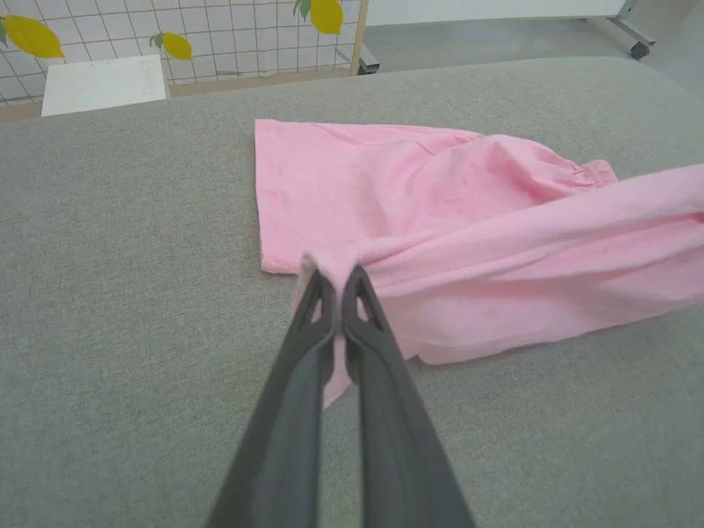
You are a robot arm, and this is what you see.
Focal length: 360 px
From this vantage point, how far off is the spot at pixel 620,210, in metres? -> 0.175
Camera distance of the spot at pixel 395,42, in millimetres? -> 1121
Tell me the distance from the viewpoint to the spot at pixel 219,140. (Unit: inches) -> 12.2
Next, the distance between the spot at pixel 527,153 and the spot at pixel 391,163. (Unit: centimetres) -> 12.1
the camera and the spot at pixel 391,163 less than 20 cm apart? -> no
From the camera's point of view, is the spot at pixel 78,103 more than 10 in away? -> yes
